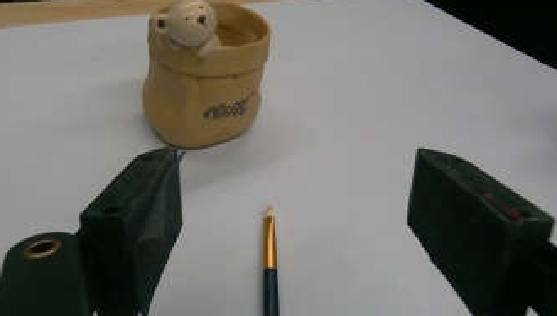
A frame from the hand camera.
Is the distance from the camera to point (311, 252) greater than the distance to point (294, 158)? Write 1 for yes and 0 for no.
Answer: 0
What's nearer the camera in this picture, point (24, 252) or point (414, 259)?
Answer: point (24, 252)
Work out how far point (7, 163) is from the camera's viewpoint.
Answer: roughly 0.213 meters
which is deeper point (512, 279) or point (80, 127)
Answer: point (80, 127)
